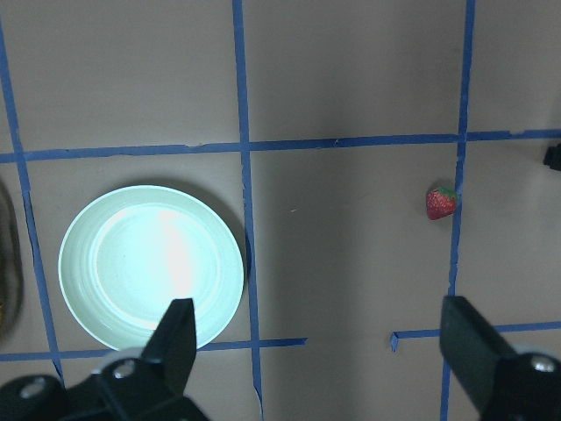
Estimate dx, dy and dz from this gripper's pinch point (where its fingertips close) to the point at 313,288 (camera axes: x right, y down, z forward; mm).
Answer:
(19, 56, 328)

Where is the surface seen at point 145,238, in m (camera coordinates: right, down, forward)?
(-0.160, 0.032, 0.460)

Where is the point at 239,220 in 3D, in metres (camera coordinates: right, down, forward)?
(-0.054, 0.013, 0.465)

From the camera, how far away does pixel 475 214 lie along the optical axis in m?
0.48

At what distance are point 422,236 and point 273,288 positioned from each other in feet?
0.61

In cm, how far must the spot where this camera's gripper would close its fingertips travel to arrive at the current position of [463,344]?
5.4

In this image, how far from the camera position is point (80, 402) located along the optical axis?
0.10 meters

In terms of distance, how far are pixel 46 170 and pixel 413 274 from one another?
0.43 m

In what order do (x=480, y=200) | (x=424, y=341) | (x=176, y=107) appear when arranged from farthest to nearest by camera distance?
1. (x=424, y=341)
2. (x=480, y=200)
3. (x=176, y=107)

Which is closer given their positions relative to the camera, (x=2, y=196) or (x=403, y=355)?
(x=2, y=196)

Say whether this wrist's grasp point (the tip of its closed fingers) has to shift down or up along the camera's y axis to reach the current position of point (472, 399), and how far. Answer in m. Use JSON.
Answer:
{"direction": "down", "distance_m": 0.018}

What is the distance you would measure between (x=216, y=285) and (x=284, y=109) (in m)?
0.21

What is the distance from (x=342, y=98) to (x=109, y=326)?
368 millimetres

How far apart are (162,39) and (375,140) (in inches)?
9.79

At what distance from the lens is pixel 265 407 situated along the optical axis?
520 millimetres

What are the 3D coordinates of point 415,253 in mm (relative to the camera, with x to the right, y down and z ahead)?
(151, 52, 483)

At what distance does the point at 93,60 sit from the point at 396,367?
1.632 ft

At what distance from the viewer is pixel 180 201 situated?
1.451 feet

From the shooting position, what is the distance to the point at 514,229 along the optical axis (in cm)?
48.3

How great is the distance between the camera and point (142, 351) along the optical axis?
4.41 inches

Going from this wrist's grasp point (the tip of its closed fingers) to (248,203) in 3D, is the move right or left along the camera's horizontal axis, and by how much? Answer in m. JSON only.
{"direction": "left", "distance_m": 0.056}

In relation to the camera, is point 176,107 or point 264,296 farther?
point 264,296

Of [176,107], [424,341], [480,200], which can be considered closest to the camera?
[176,107]

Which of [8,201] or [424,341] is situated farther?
[424,341]

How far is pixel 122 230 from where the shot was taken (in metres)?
0.46

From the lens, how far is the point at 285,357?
1.659 ft

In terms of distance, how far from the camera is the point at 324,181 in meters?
0.46
